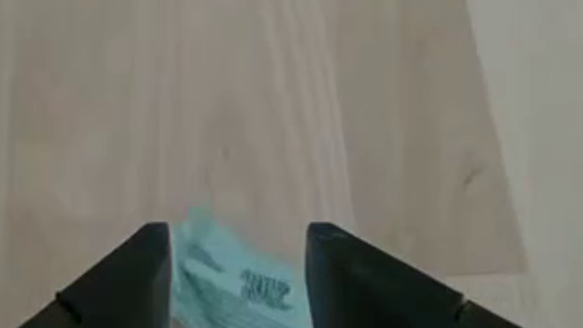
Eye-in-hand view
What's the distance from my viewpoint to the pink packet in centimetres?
I'd need a view that shows the pink packet, and this one doesn't.
Give the 3D distance separating the spot at (468, 152) and the spot at (223, 154). [centimetres]
Approximately 7.2 cm.
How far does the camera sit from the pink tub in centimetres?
I can't spot any pink tub.
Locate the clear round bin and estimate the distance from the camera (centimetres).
The camera can't see the clear round bin from here.
